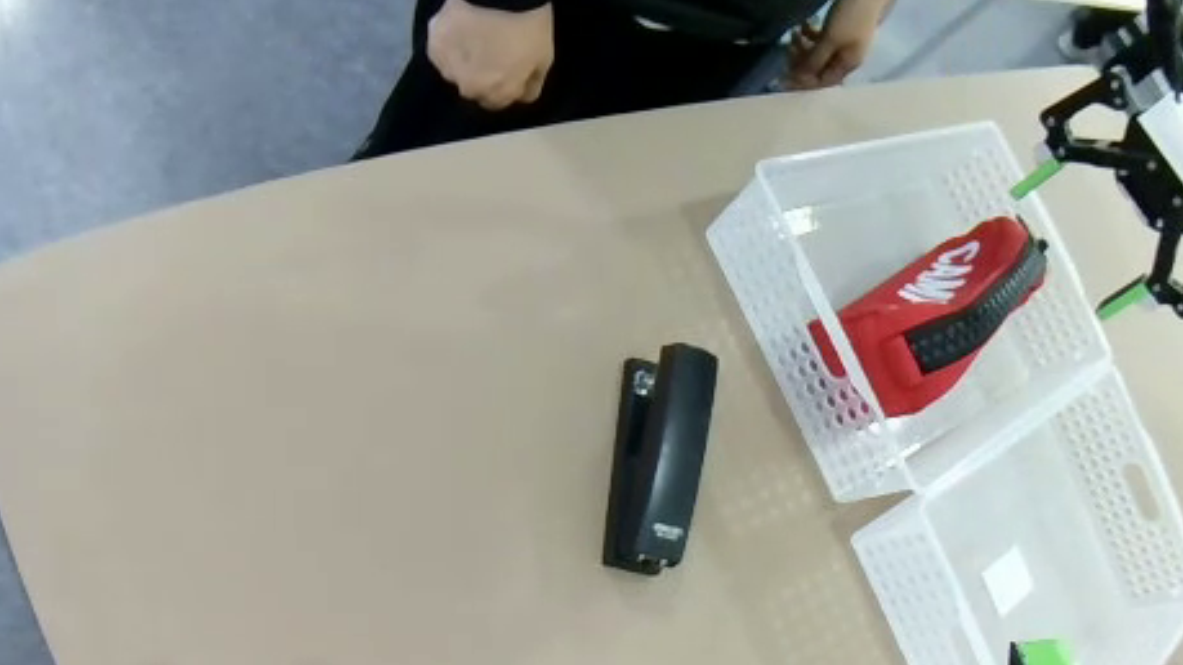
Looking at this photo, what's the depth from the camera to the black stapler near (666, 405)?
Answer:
The black stapler near (666, 405) sits about 46.9 cm away.
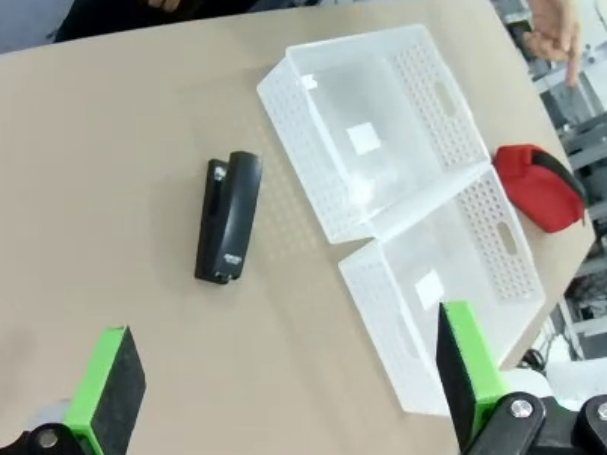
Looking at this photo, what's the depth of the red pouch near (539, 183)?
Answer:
The red pouch near (539, 183) sits about 79.1 cm away.
